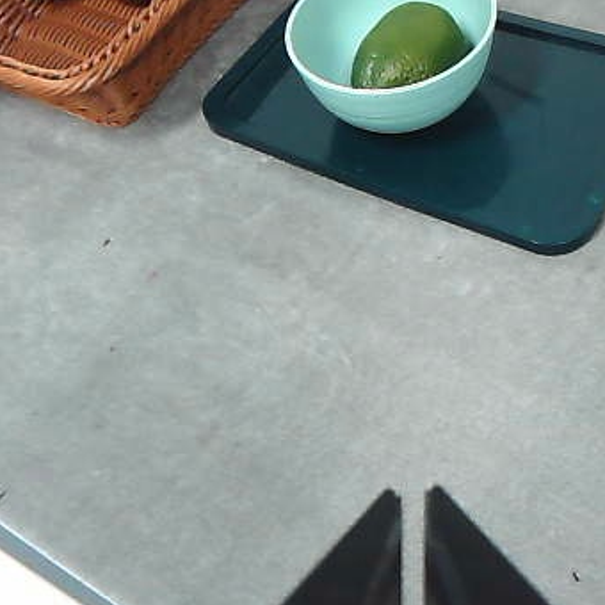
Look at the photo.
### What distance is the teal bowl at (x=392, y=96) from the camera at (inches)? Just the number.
17

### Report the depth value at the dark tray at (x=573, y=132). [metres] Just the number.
0.46

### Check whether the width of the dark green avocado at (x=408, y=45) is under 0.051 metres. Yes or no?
no

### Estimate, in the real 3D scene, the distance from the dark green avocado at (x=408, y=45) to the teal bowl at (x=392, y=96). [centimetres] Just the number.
4

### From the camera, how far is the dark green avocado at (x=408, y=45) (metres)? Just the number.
0.45

